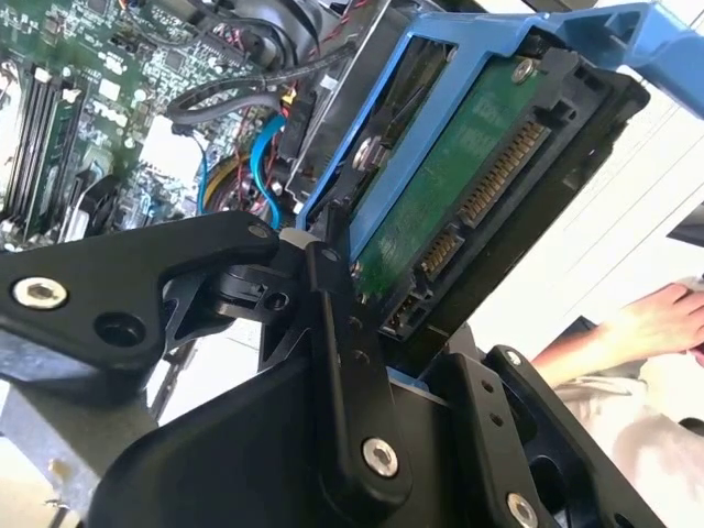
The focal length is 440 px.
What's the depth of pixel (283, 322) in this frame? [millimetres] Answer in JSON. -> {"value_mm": 110}
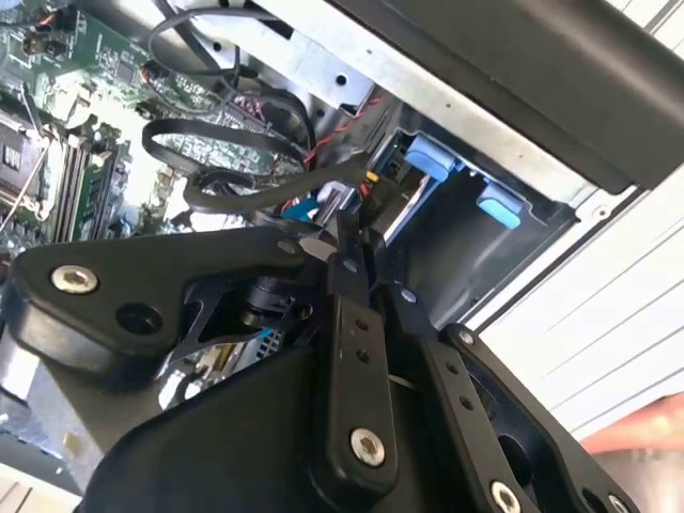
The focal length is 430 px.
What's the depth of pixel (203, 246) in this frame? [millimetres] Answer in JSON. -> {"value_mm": 99}
